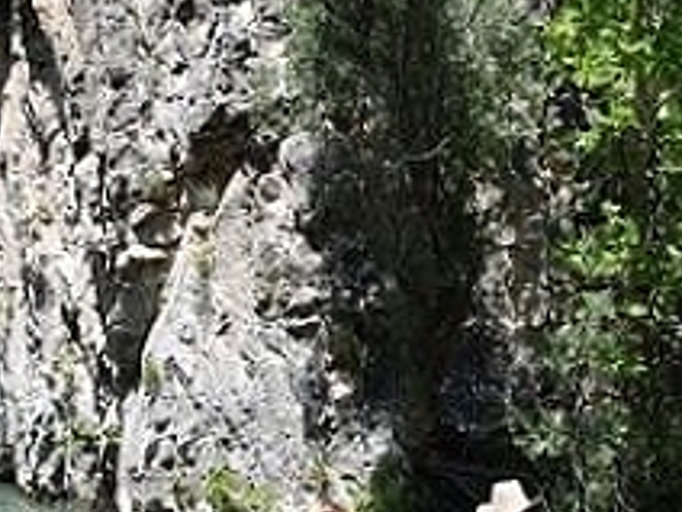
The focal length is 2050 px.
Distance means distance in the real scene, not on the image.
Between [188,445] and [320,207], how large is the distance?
12.3 feet

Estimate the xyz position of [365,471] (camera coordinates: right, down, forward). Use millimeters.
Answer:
(289, 2617, 24956)

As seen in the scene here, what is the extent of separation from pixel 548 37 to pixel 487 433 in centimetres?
499

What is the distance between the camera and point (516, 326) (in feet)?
83.6

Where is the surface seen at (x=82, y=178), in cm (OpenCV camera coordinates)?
(-388, -116, 3060)

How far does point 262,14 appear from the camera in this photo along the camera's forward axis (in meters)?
26.7

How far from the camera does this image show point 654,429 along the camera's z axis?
79.9 ft

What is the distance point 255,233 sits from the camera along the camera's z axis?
26.5 metres

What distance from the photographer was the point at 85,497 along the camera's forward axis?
31289 millimetres

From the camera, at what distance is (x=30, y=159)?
111 ft

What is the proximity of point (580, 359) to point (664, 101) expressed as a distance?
3.10 meters

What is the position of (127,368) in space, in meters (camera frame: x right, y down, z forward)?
(-3.07, 1.62, 29.31)

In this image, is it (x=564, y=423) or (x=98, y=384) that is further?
(x=98, y=384)

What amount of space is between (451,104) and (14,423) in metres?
12.4

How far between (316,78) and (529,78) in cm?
258

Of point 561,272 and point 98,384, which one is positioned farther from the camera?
point 98,384

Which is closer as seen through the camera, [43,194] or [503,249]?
[503,249]

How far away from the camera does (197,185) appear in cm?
2769

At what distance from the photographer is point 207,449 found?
2658cm

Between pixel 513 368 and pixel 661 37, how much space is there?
4.65 meters

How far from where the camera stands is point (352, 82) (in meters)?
24.8
